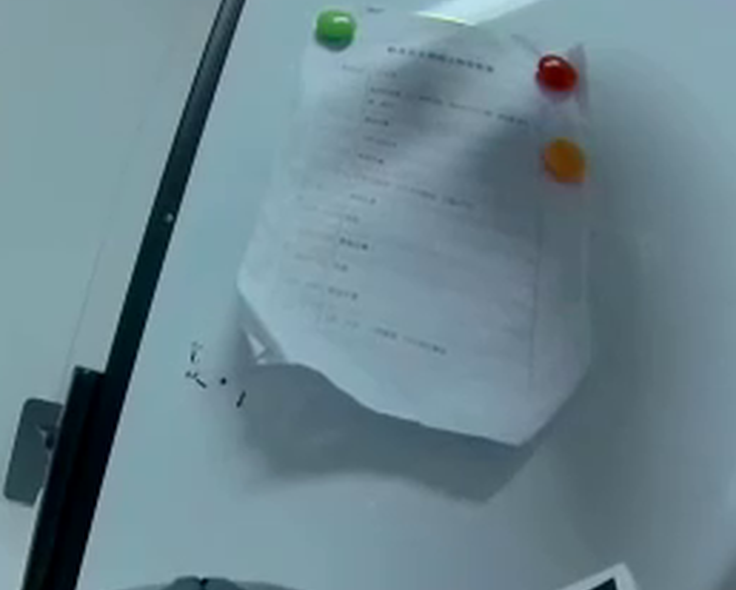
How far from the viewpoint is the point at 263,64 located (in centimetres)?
30.7

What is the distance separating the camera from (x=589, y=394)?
274mm

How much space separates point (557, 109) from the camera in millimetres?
319

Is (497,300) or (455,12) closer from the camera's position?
(497,300)

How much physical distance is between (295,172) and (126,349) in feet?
0.519

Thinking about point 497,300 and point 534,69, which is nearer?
point 497,300

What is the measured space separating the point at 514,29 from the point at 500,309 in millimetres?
225

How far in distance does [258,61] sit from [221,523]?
329mm

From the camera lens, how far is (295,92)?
0.987 ft

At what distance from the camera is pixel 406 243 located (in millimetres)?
271

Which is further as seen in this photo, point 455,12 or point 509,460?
point 455,12

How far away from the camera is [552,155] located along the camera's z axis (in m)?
0.306

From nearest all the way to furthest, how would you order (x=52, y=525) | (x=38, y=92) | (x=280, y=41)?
(x=52, y=525)
(x=280, y=41)
(x=38, y=92)

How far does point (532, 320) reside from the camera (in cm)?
27.2

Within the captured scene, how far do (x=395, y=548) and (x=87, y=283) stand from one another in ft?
3.025

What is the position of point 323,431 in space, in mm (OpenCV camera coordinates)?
(-23, 81, 252)

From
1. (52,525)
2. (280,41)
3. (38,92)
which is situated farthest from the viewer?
(38,92)

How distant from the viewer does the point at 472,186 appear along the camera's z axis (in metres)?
0.295

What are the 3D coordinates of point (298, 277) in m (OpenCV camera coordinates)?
(-0.038, -0.010, 0.245)

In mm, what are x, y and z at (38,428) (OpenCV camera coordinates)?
(-619, 253, 631)

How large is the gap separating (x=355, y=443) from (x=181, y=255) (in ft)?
0.540

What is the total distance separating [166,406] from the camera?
0.244 metres

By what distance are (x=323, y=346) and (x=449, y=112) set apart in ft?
0.620
